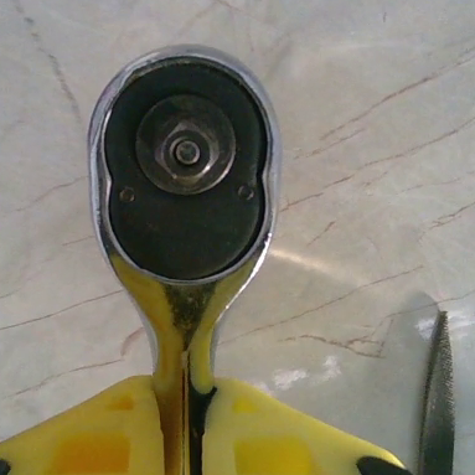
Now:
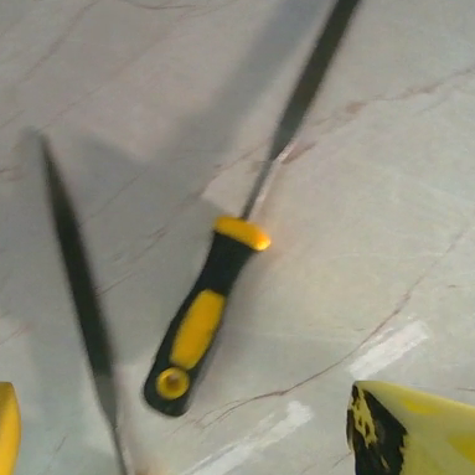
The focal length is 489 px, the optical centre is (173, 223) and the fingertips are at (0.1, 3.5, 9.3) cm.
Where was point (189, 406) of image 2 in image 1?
out of view
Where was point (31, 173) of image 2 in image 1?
[404, 356]
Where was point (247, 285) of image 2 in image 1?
out of view
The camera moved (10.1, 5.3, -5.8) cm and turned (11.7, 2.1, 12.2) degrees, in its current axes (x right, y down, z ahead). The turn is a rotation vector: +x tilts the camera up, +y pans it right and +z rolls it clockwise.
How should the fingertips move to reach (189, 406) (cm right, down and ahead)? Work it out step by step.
Match in image 1: out of view, so can't triangulate
Depth: about 14.0 cm
Right of the camera = (x - centre x) * depth / focal length = (189 - 173) * 14.0 / 489 = 0.5 cm
Down from the camera = (y - centre y) * depth / focal length = (406 - 223) * 14.0 / 489 = 5.2 cm
Offset = (right, down, depth) - fingertips = (0.5, 5.2, 14.0) - (0.1, 3.5, 9.3) = (0.4, 1.7, 4.7) cm
Between the fingers? no
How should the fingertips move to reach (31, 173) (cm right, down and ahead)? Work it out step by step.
Match in image 1: (404, 356)
Lens distortion: small
Corrected for the turn = (404, 356) rotated by (-11.7, -2.1, -12.2) degrees = (432, 412)
Disparity in x = 432 - 31 = 401 px
Pixels from centre = 432 - 173 = 259 px
Depth = (focal length * move right - pixels from centre * move ahead) / disparity = (489 * 10.1 - 259 * (-5.8)) / 401 = (4938.9 - (-1502.2)) / 401 = 6441.1 / 401 = 16.1 cm
Right of the camera = (x - centre x) * depth / focal length = (31 - 173) * 16.1 / 489 = -4.7 cm
Down from the camera = (y - centre y) * depth / focal length = (173 - 223) * 16.1 / 489 = -1.6 cm
Offset = (right, down, depth) - fingertips = (-4.7, -1.6, 16.1) - (0.1, 3.5, 9.3) = (-4.8, -5.1, 6.8) cm
Between the fingers? no
